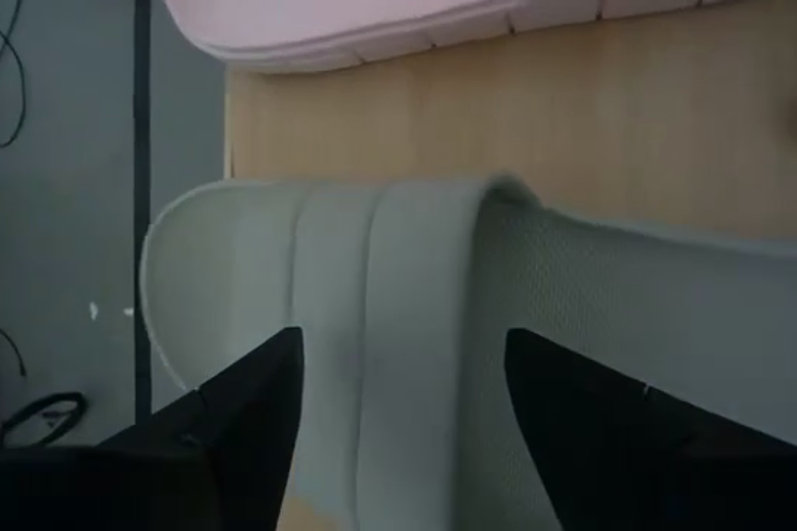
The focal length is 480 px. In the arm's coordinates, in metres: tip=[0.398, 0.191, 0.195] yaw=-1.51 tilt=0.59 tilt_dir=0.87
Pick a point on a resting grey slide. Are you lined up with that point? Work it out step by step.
Resting grey slide: pixel (413, 266)
Where the gripper would land: (408, 352)
Gap right in the picture ≈ 0.002 m
Gap up in the picture ≈ 0.020 m
Picture right, in the arm's axes = (cos(yaw), sin(yaw)) = (cos(-1.51), sin(-1.51)) = (0.061, -0.998)
Picture up, in the arm's axes = (-sin(yaw), cos(yaw)) = (0.998, 0.061)
Move = gap right × picture right + gap up × picture up = 0.002 × (0.061, -0.998) + 0.020 × (0.998, 0.061) = (0.020, -0.001) m
New position = tip + move = (0.398, 0.191) + (0.020, -0.001) = (0.418, 0.190) m
Length of the move = √(0.020² + (-0.001)²) = 0.02002 m
Lined up (within 0.02 m)? 0.02002 ≥ 0.02, so no
